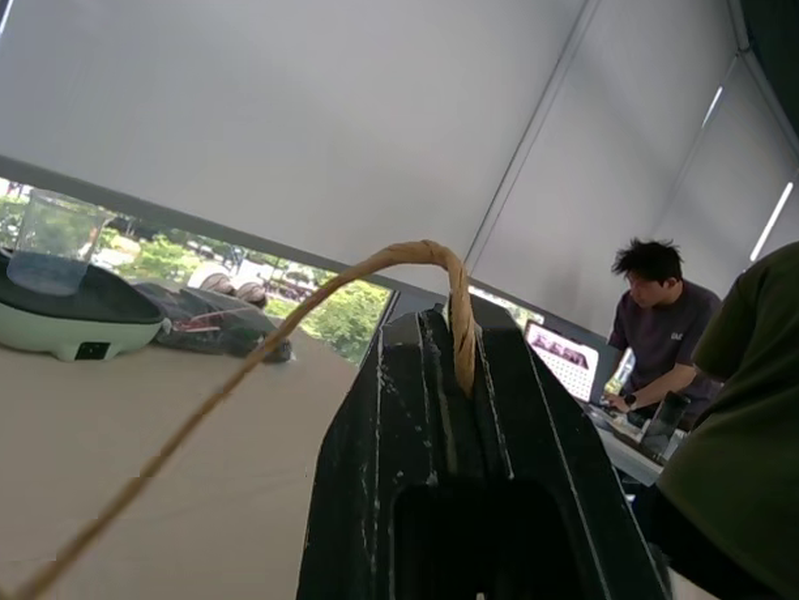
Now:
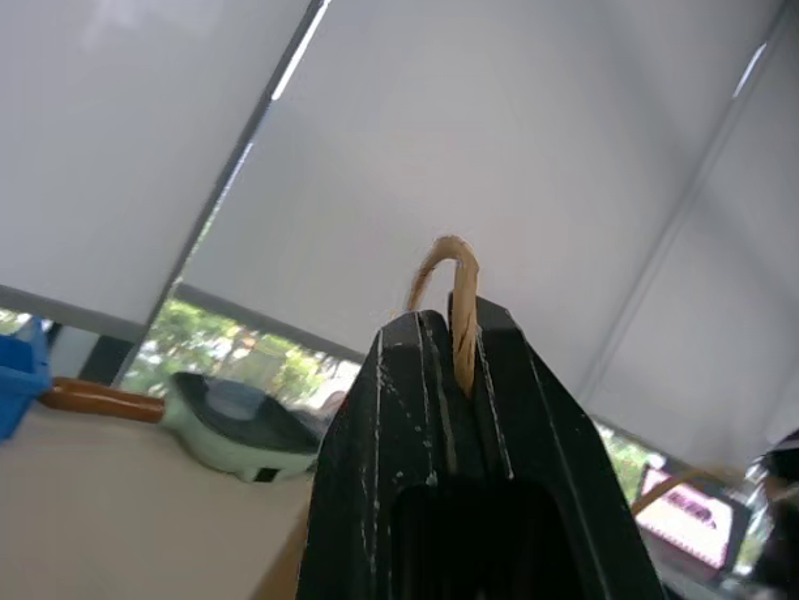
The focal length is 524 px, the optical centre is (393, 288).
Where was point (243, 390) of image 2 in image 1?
[61, 263]
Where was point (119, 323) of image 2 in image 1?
out of view
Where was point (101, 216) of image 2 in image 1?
out of view
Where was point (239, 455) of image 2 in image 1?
[53, 332]
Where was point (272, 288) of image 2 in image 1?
[100, 151]
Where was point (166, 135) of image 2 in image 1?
out of view
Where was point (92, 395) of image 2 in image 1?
out of view
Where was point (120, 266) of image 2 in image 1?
out of view
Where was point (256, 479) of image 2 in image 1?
[79, 356]
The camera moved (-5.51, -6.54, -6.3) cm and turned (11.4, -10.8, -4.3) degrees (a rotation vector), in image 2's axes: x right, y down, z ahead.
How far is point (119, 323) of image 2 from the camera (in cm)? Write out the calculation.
Same point in image 1: out of view, so can't triangulate
Estimated depth: about 73.5 cm
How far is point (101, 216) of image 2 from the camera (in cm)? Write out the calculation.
Same point in image 1: out of view, so can't triangulate
Estimated depth: about 68.4 cm
